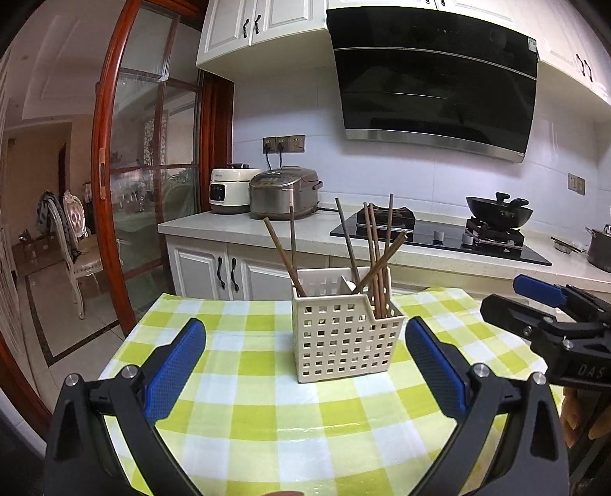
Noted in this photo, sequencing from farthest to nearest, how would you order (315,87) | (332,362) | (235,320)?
1. (315,87)
2. (235,320)
3. (332,362)

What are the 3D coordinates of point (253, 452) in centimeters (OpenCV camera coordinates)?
(-5.8, 22.9, 19.6)

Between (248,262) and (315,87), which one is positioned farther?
(315,87)

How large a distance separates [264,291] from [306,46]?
42.81 inches

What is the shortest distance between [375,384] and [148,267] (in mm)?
1215

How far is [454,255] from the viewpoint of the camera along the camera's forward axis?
584 mm

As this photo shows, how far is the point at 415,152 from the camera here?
1027 millimetres

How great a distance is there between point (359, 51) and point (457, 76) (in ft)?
1.34

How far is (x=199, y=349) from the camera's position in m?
0.10

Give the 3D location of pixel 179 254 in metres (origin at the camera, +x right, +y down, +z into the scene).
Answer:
(-0.556, 0.028, 0.971)

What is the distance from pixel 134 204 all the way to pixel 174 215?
11.92 inches

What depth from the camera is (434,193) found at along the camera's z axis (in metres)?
1.05

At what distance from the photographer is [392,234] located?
2.522 feet

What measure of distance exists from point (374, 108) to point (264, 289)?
873mm

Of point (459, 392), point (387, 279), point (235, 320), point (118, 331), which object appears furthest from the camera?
point (118, 331)

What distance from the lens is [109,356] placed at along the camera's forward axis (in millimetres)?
1077

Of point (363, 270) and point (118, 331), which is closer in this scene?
point (363, 270)

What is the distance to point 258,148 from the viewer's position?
1319 millimetres

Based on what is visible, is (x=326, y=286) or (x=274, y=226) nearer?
(x=326, y=286)

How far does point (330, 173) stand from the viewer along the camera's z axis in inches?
47.83

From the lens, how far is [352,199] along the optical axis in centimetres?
121.1

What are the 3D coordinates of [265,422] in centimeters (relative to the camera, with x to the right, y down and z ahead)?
(-4.9, 21.5, 23.9)

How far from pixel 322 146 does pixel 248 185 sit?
0.44 meters
